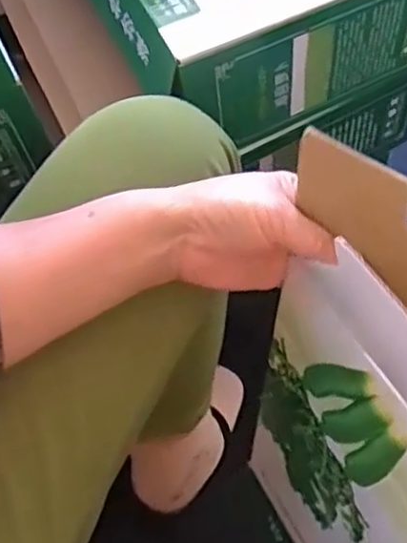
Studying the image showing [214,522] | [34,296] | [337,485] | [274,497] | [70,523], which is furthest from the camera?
[214,522]

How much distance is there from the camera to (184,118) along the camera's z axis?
1.479 ft

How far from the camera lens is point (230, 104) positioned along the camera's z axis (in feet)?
1.749

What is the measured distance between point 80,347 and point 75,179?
0.125 metres

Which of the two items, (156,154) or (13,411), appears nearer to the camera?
(13,411)

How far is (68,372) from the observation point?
40.4 cm

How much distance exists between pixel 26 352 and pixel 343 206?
193mm

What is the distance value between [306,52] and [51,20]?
1.334ft

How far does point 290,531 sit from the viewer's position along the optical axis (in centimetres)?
58.2

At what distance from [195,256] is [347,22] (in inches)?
10.01

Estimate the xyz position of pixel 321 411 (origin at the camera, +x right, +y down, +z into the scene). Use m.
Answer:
(0.078, 0.088, 0.450)

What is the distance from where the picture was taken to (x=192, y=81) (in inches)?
19.17

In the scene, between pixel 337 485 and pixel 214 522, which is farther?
pixel 214 522

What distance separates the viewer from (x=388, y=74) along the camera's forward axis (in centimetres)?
60.5

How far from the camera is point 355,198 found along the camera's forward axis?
0.330m

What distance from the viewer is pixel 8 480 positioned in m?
0.410

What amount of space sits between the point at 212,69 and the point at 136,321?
7.71 inches

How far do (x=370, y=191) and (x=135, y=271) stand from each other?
5.54 inches

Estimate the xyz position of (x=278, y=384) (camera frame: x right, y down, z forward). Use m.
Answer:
(0.056, 0.078, 0.501)

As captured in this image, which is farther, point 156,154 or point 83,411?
point 156,154

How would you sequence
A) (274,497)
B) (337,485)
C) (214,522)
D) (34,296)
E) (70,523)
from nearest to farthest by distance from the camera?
(34,296) < (70,523) < (337,485) < (274,497) < (214,522)

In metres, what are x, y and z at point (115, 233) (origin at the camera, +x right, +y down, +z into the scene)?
(-0.047, -0.023, 0.376)

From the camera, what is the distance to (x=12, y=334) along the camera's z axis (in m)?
0.385
